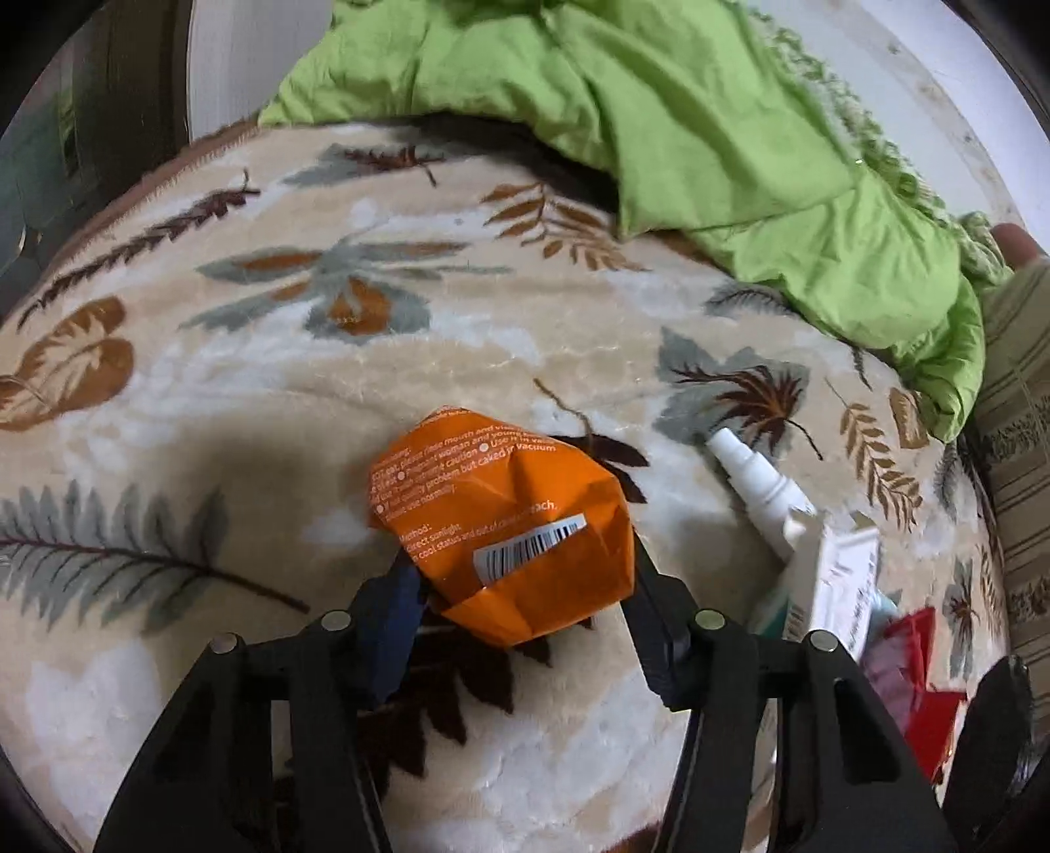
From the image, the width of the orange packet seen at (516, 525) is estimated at 49 mm.
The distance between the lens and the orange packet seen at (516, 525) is 87 mm.
